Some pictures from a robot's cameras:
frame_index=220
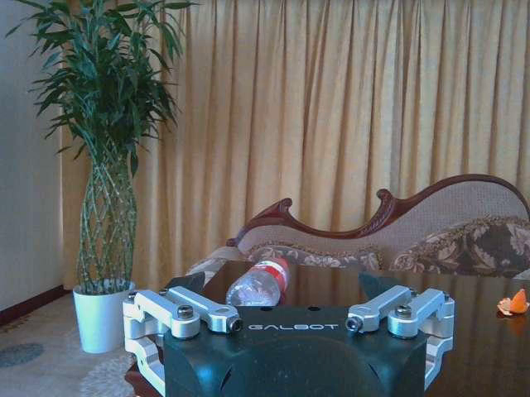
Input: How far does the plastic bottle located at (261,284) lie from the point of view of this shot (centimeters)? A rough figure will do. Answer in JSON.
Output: {"result_cm": 45}
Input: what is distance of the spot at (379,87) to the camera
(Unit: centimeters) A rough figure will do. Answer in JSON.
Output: {"result_cm": 234}
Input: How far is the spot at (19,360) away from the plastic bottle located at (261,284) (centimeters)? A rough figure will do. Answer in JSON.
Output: {"result_cm": 197}
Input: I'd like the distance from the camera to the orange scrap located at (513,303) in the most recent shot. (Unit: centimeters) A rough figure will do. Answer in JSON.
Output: {"result_cm": 51}
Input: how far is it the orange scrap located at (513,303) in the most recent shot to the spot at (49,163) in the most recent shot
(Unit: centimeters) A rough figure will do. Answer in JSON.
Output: {"result_cm": 285}
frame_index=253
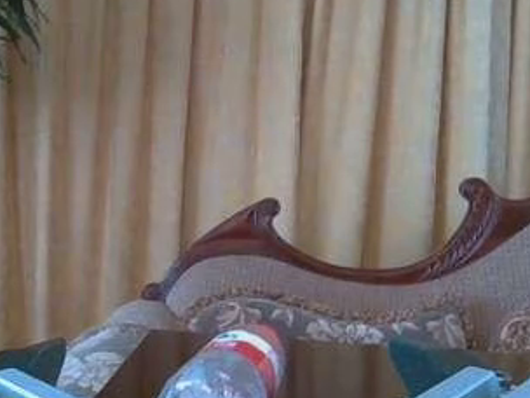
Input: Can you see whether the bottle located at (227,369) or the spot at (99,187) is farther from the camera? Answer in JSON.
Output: {"result": "spot at (99,187)"}
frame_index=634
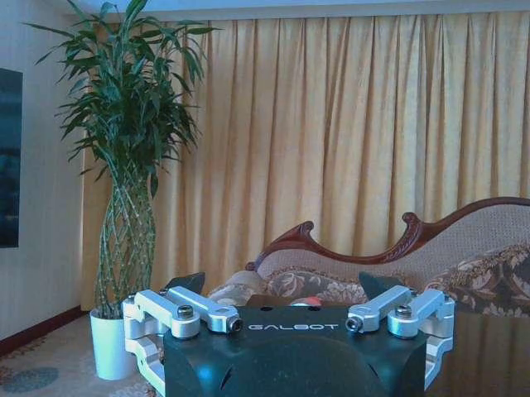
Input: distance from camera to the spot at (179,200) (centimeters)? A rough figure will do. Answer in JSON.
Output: {"result_cm": 250}
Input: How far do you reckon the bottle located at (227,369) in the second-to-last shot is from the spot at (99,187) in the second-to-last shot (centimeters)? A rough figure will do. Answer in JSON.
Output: {"result_cm": 211}
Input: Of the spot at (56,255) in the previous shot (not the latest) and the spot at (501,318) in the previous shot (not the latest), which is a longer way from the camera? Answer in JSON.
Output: {"result": "spot at (56,255) in the previous shot (not the latest)"}
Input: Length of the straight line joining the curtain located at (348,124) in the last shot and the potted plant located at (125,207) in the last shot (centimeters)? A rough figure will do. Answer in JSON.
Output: {"result_cm": 160}
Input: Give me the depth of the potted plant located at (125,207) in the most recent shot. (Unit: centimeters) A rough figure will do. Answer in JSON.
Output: {"result_cm": 180}
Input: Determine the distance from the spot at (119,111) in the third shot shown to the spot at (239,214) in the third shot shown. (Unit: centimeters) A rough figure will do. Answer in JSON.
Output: {"result_cm": 110}
